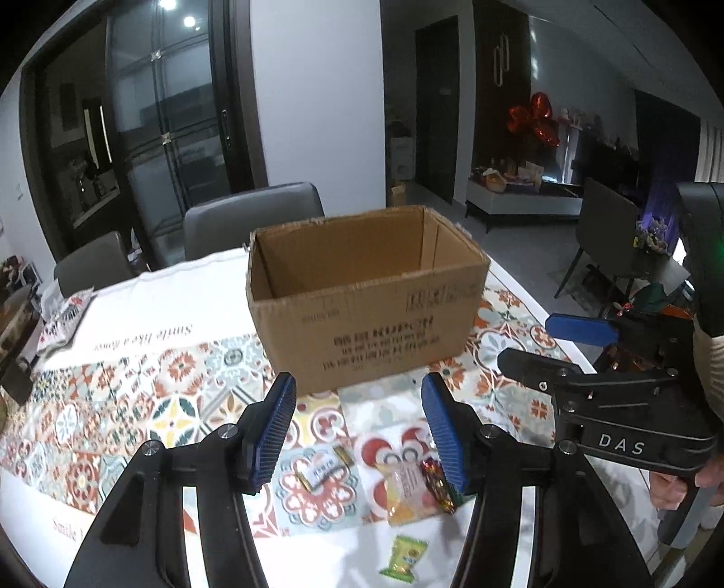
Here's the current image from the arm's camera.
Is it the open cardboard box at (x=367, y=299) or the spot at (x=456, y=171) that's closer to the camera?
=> the open cardboard box at (x=367, y=299)
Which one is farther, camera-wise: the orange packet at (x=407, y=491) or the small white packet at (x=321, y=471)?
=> the small white packet
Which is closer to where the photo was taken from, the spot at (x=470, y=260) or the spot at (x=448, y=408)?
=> the spot at (x=448, y=408)
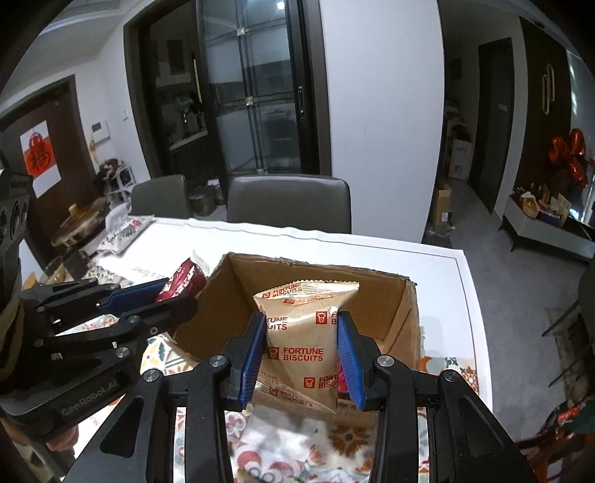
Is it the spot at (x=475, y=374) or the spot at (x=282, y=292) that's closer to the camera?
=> the spot at (x=282, y=292)
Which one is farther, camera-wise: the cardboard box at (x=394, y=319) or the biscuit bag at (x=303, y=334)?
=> the cardboard box
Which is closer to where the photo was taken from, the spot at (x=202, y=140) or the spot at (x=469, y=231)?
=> the spot at (x=469, y=231)
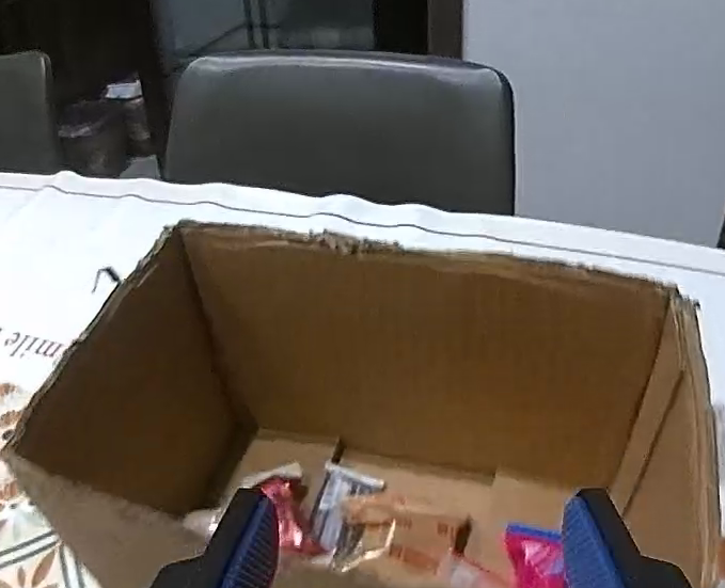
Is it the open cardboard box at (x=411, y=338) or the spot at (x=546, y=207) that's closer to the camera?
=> the open cardboard box at (x=411, y=338)
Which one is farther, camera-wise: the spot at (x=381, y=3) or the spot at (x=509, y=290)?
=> the spot at (x=381, y=3)
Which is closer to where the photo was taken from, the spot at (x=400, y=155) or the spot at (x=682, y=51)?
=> the spot at (x=400, y=155)
